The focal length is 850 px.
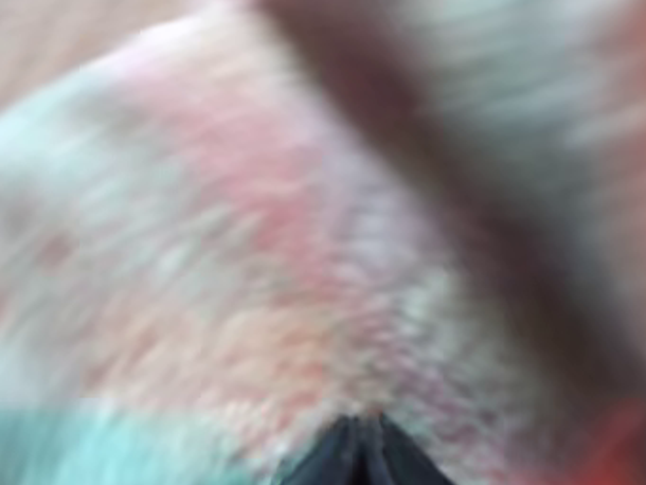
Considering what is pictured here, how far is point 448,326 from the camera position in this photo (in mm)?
143

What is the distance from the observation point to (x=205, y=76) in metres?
0.17

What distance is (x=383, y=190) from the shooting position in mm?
156

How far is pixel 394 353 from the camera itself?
140mm

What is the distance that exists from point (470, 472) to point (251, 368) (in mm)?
38

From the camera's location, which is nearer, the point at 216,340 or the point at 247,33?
the point at 216,340

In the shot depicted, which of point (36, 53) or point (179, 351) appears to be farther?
point (36, 53)

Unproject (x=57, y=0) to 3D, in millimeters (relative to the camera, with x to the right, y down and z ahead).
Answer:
(-56, -51, 185)

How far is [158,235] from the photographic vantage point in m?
0.15

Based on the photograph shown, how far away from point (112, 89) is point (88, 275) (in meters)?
0.04

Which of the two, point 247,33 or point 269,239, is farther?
point 247,33

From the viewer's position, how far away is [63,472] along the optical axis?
12.4cm

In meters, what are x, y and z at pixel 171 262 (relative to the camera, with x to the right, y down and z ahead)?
(-0.025, 0.003, 0.143)

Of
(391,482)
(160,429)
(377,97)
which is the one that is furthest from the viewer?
(377,97)

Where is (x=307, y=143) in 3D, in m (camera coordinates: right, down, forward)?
(-0.003, -0.018, 0.158)

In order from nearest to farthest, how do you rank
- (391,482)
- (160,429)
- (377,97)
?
(391,482) < (160,429) < (377,97)

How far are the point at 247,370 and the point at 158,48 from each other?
0.07m

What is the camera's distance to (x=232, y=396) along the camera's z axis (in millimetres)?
133

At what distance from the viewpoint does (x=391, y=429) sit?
4.93 inches

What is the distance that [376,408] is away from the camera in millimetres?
135

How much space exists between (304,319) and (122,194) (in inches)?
1.54

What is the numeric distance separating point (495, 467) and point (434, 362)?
0.02 metres
